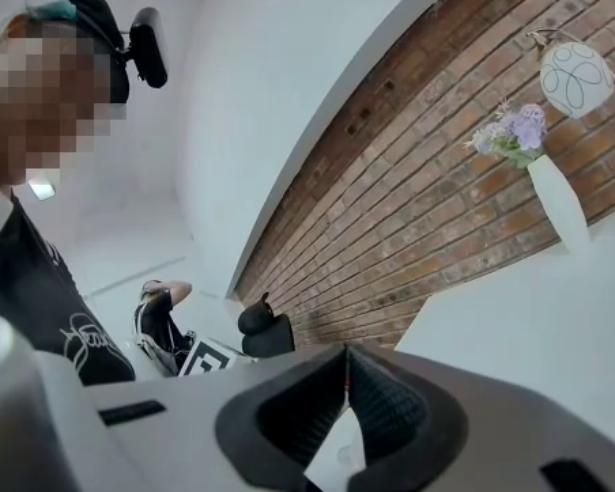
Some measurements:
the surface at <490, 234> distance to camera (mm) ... 414
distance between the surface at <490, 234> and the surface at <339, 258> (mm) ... 608
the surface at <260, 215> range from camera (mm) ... 1073
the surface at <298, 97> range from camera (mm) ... 598
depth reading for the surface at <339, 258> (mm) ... 911
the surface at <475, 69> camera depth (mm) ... 304
